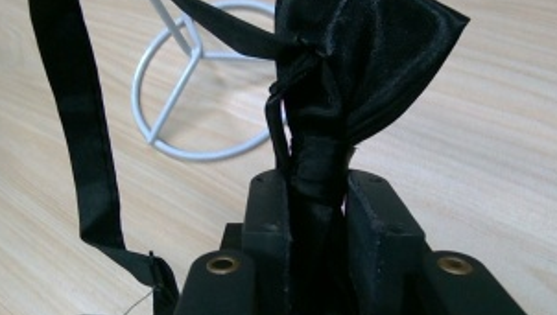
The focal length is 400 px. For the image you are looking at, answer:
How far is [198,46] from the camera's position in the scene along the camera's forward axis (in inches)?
11.43

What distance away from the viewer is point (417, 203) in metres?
0.231

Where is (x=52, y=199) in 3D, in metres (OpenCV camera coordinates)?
(-0.165, 0.031, 0.292)

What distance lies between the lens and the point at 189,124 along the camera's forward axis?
11.43 inches

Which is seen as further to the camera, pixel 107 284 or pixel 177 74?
pixel 177 74

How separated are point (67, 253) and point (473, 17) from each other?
31.9 cm

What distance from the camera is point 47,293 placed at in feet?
0.859

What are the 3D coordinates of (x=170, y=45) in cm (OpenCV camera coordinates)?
(-8.7, -9.0, 32.7)

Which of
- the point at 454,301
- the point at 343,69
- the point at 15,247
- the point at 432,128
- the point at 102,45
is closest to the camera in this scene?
the point at 454,301

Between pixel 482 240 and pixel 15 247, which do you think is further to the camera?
pixel 15 247

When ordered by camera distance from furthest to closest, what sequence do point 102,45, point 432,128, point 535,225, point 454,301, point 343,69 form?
point 102,45, point 432,128, point 535,225, point 343,69, point 454,301

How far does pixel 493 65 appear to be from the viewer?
10.06 inches

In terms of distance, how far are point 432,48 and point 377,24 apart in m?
0.013

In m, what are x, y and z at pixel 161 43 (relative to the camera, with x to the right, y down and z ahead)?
(-0.094, -0.092, 0.329)

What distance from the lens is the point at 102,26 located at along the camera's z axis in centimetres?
35.3

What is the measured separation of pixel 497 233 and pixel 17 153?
34.5cm

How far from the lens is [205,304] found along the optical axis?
0.060 metres

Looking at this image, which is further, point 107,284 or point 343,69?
point 107,284

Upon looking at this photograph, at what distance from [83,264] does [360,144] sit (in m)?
0.199

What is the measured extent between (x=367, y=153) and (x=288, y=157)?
16.2cm

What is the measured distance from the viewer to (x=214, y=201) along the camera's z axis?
261mm

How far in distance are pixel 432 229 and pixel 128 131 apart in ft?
0.727

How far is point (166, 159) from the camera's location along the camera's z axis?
0.283m
